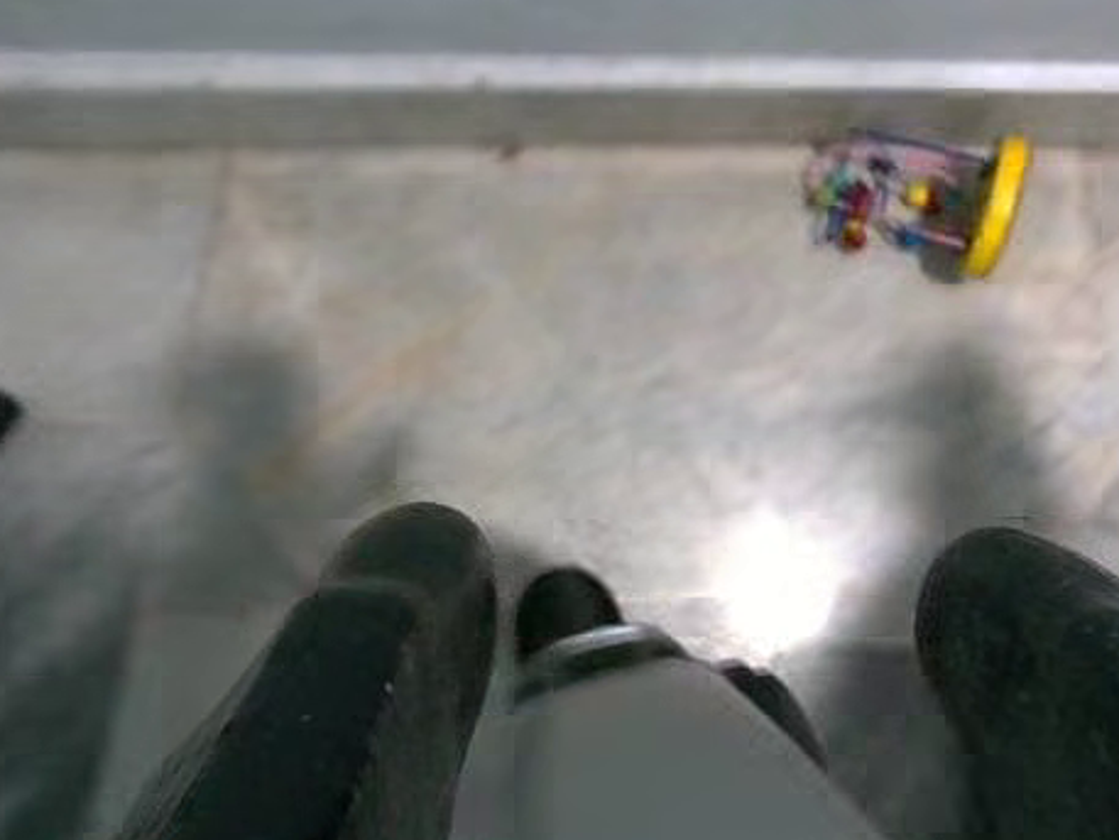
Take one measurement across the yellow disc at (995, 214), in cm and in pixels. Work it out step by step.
Actual size: about 8.5 cm
Edge pixels: (977, 275), (1020, 135)
Size in the image = sqrt((1020 - 977)^2 + (275 - 135)^2) = 146 px
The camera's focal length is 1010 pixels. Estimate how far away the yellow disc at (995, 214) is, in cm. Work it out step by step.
Depth = focal length * actual size / size in the image = 1010 * 8.5 / 146 = 58.8 cm
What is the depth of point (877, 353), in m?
0.670
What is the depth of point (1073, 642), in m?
0.074
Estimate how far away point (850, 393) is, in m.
0.667
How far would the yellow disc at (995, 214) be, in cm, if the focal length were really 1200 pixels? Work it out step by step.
Depth = focal length * actual size / size in the image = 1200 * 8.5 / 146 = 69.9 cm
